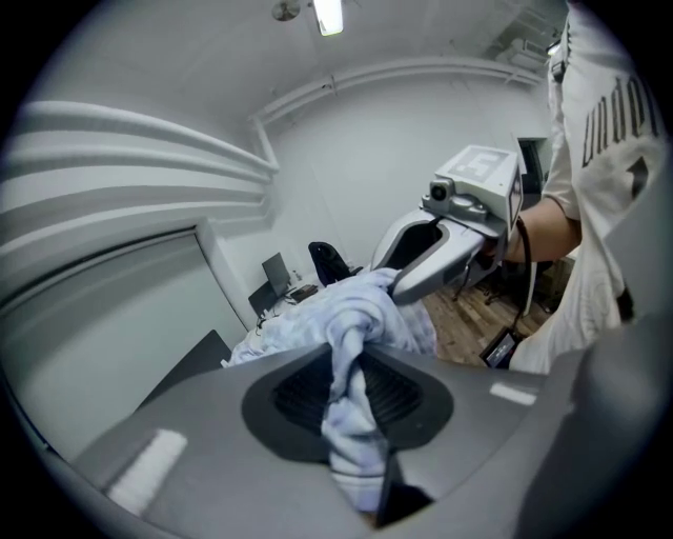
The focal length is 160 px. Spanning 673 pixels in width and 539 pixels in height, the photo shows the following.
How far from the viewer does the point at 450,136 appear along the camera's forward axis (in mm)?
1462

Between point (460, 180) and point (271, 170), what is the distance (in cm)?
167.5

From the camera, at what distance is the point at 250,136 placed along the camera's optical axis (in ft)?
5.151

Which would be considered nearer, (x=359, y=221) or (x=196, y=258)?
(x=196, y=258)

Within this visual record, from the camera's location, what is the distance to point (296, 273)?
213.3cm

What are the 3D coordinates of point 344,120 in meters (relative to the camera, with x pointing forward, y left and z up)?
(1.583, -0.083, 1.864)

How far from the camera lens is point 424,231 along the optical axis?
0.180 metres

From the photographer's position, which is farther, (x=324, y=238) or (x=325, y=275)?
(x=324, y=238)

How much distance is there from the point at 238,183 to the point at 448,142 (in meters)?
2.623

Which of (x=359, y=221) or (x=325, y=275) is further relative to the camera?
(x=359, y=221)

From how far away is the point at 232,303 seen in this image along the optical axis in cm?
132.0

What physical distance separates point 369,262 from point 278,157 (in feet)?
6.255

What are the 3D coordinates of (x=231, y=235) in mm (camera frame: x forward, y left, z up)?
(1353, 1022, 312)

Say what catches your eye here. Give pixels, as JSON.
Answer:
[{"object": "cloth", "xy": [350, 362]}]

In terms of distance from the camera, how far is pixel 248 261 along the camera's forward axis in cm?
148.1

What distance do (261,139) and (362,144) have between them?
3.879ft

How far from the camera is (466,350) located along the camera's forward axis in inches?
40.99

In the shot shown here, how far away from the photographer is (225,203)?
1.340 metres
